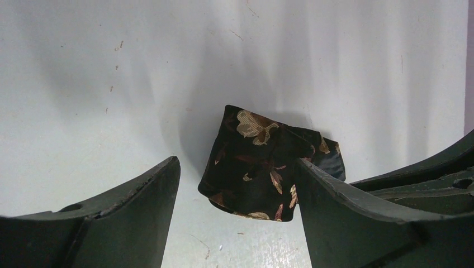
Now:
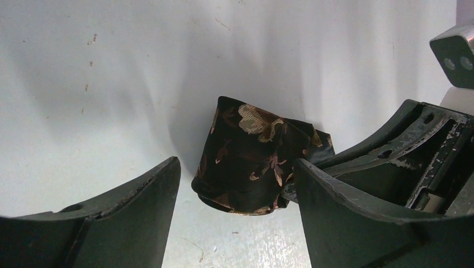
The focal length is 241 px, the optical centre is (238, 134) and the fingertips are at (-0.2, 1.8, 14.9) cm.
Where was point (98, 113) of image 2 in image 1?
[120, 112]
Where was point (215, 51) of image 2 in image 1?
[228, 59]
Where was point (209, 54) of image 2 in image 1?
[222, 62]
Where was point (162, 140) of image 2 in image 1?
[172, 140]
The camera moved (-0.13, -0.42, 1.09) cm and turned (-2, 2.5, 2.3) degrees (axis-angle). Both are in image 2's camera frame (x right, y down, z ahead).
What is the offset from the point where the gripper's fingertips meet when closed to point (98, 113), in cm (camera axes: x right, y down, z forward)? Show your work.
Same point in image 1: (120, 112)
Lens distortion: small
With the camera's turn undone = (120, 112) rotated by (2, -2.5, -2.3) degrees = (105, 108)
Parallax in x = 105 - 98 = 7 px, too small to triangulate
Depth by eye ≈ 15.4 cm
Right of the camera = (x - centre x) × depth / focal length = (98 - 238) × 15.4 / 241 = -8.9 cm
Down from the camera = (y - centre y) × depth / focal length = (113 - 134) × 15.4 / 241 = -1.3 cm
Offset = (right, down, depth) - fingertips = (-8.9, -1.3, 15.4) - (-0.2, 1.8, 14.9) = (-8.7, -3.1, 0.5) cm
Would the fingertips close on that exact spot? no
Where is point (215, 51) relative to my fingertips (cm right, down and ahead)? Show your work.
Same point in image 1: (228, 59)
Lens distortion: small
With the camera's turn undone = (228, 59) rotated by (2, -2.5, -2.3) degrees = (214, 50)
Parallax in x = 214 - 215 = -1 px, too small to triangulate
Depth by eye ≈ 19.5 cm
Right of the camera = (x - centre x) × depth / focal length = (215 - 238) × 19.5 / 241 = -1.9 cm
Down from the camera = (y - centre y) × depth / focal length = (51 - 134) × 19.5 / 241 = -6.7 cm
Offset = (right, down, depth) - fingertips = (-1.9, -6.7, 19.5) - (-0.2, 1.8, 14.9) = (-1.7, -8.5, 4.6) cm
Would the fingertips close on that exact spot? no
